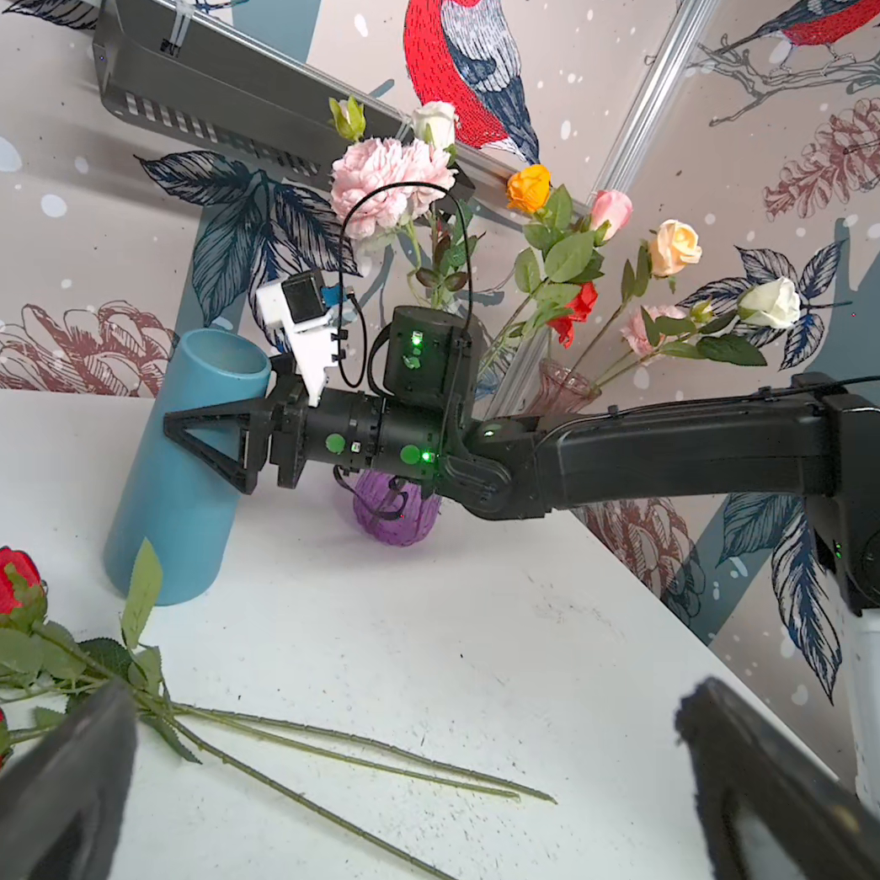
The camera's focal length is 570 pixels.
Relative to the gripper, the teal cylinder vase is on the left.
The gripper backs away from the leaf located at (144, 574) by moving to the right.
